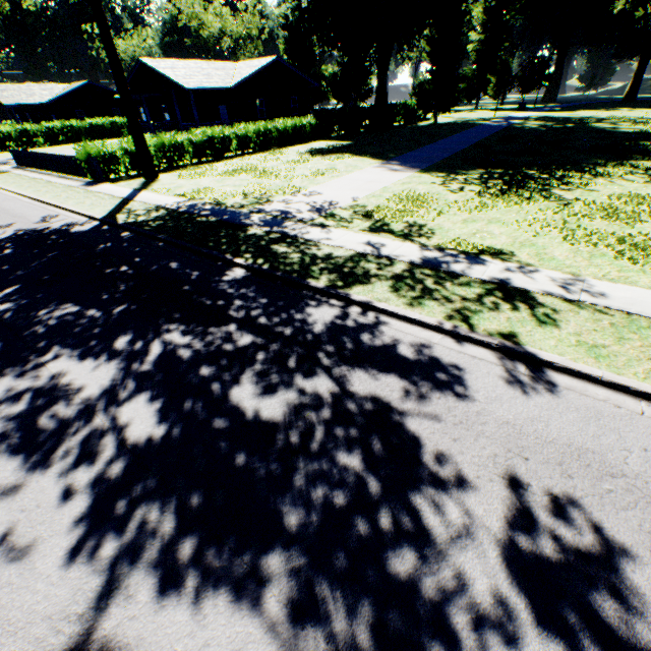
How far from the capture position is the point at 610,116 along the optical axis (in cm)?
3672

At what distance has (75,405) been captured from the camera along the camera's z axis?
468 centimetres

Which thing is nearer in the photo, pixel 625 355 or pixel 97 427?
pixel 97 427

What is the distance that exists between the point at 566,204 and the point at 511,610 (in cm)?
1247

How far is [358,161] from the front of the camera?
20484 mm

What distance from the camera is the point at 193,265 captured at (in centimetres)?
853

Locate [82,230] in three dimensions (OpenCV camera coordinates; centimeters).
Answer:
(-858, -336, 1152)

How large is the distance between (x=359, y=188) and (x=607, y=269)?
9948 millimetres

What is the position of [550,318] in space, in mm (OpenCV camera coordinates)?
(3921, -115, 5664)

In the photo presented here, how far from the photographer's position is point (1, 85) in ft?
139

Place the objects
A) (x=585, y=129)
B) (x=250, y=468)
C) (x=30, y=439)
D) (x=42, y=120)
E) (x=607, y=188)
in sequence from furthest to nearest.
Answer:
(x=42, y=120)
(x=585, y=129)
(x=607, y=188)
(x=30, y=439)
(x=250, y=468)

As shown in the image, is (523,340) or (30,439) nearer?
(30,439)

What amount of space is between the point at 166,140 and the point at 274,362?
22.0 meters

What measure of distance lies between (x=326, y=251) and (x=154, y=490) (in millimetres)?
6543

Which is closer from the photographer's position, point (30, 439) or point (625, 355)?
point (30, 439)

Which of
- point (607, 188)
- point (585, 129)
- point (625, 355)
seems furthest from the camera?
point (585, 129)

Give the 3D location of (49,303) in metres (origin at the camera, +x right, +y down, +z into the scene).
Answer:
(-6.11, -0.48, 7.20)

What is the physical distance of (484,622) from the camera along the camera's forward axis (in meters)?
2.57

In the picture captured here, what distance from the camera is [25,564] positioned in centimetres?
306

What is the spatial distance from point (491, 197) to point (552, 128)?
86.8 ft

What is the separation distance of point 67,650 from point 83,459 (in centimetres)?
190

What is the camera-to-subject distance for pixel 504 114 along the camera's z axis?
47.2 m

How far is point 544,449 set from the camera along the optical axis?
12.4 feet
